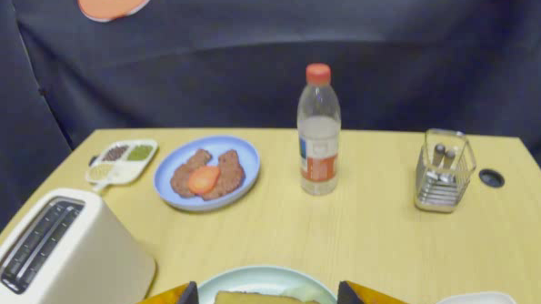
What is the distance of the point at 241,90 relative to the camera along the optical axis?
75.4 cm

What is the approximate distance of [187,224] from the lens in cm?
44.8

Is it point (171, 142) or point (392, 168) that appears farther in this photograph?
point (171, 142)

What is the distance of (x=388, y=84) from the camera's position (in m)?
0.675

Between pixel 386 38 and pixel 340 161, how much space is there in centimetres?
36.0

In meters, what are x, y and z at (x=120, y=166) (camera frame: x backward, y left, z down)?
(-0.586, 0.331, 0.033)

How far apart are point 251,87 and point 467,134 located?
0.637 metres

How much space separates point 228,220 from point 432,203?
328 mm

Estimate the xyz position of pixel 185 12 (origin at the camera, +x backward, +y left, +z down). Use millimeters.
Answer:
(-640, 213, -408)

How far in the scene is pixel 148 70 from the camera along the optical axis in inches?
29.42

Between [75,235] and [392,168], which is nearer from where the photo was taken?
[75,235]

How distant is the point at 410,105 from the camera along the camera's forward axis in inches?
27.48

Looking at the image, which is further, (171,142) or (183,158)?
(171,142)

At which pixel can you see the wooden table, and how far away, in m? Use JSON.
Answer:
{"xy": [371, 238], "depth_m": 0.391}

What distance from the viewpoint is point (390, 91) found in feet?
2.252

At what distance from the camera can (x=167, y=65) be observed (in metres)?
0.733

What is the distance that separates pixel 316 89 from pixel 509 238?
1.372 ft

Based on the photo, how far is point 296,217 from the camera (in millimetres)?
444
